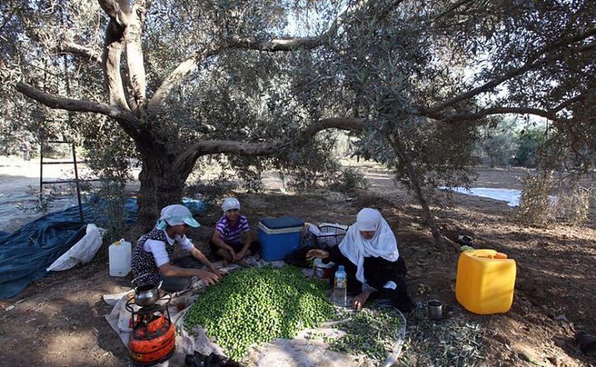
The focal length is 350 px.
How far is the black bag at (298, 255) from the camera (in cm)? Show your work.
Edge pixels: (284, 260), (311, 260)
True span ≈ 34.0 cm
Span in pixels = 311 - 284 = 27 px
Distance = focal length · true span / span in pixels = 350 · 34.0 / 27 = 440.7 cm
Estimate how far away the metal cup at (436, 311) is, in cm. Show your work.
Edge pixels: (435, 299), (435, 320)
True span ≈ 18.1 cm
Span in pixels = 320 - 299 = 21 px
Distance = focal length · true span / span in pixels = 350 · 18.1 / 21 = 301.7 cm
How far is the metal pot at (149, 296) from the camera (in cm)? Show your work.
Edge pixels: (134, 294), (160, 294)
True span ≈ 18.8 cm
Span in pixels = 160 - 134 = 26 px
Distance = focal length · true span / span in pixels = 350 · 18.8 / 26 = 253.1 cm
